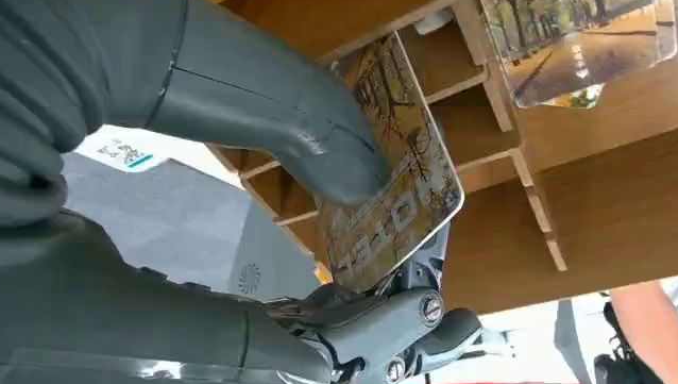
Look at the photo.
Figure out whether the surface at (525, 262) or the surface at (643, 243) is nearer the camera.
The surface at (643, 243)
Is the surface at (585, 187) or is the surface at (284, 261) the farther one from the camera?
The surface at (284, 261)
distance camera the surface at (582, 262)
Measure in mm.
Around 197 millimetres
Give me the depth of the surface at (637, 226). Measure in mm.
Around 189 millimetres
